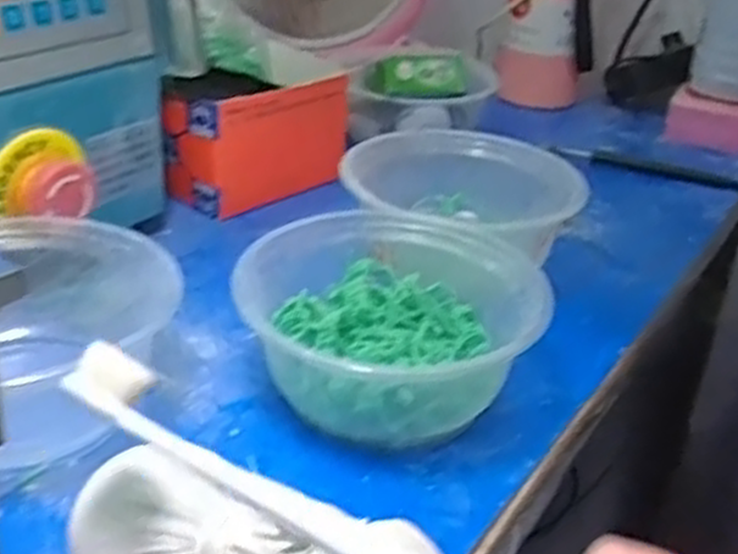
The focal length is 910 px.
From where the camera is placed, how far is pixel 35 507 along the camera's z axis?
1.167 ft

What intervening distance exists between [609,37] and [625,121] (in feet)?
0.402

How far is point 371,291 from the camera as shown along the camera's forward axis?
0.428 meters

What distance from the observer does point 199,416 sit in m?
0.407

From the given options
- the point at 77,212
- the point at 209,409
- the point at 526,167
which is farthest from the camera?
the point at 526,167

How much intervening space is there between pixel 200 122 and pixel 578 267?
0.800 ft

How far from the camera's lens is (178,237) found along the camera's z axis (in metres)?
0.553

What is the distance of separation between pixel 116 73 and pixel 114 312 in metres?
0.140

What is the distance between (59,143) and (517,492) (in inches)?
10.88

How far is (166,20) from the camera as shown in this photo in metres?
0.518

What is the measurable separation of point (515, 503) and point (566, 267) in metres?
0.202

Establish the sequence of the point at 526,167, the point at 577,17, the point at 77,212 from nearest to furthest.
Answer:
the point at 77,212, the point at 526,167, the point at 577,17

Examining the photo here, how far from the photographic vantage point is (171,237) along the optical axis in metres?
0.554

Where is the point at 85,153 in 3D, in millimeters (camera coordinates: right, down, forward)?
(-148, -65, 478)

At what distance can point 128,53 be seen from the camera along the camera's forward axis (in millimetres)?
486

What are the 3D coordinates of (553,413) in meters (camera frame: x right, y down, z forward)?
(0.085, 0.063, 0.423)

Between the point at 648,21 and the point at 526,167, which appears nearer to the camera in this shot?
the point at 526,167

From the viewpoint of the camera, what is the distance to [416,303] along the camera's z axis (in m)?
0.433

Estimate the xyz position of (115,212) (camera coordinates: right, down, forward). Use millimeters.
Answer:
(-144, -36, 520)

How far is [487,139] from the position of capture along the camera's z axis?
531mm

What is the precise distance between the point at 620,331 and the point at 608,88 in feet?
1.226

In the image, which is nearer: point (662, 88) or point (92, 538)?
point (92, 538)

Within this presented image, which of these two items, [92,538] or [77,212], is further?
[77,212]
